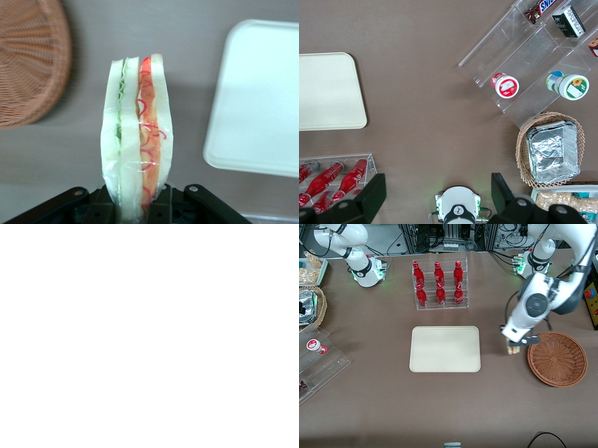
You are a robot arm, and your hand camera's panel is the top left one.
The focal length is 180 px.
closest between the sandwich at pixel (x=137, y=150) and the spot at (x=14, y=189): the sandwich at pixel (x=137, y=150)
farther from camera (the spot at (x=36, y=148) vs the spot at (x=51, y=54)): the spot at (x=36, y=148)
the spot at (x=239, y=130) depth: 33 centimetres
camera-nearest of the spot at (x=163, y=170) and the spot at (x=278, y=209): the spot at (x=163, y=170)
